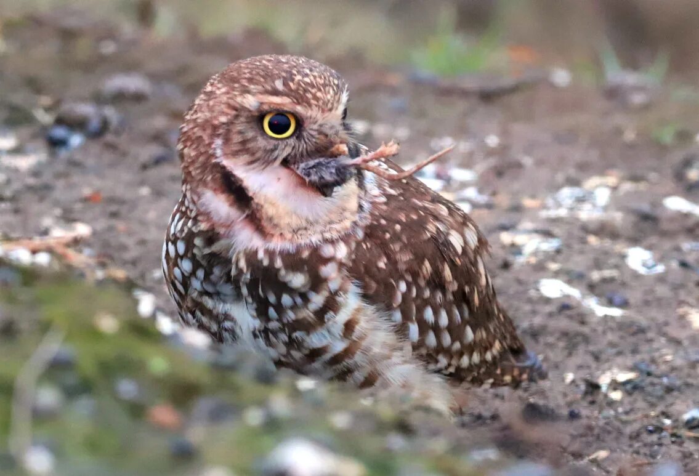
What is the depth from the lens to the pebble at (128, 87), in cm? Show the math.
Edges: (98, 88), (152, 86)
Physical span across the line of sight ~ 2.3 cm
Apparent span = sqrt((152 - 98)**2 + (88 - 86)**2) = 54 px
Focal length ~ 12550 px
Depth = focal length * physical span / apparent span = 12550 * 2.3 / 54 = 534.5 cm
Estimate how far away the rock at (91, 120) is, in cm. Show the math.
Edges: (55, 114), (118, 123)
Physical span across the line of sight ~ 2.5 cm
Apparent span = sqrt((118 - 55)**2 + (123 - 114)**2) = 64 px
Depth = focal length * physical span / apparent span = 12550 * 2.5 / 64 = 490.2 cm
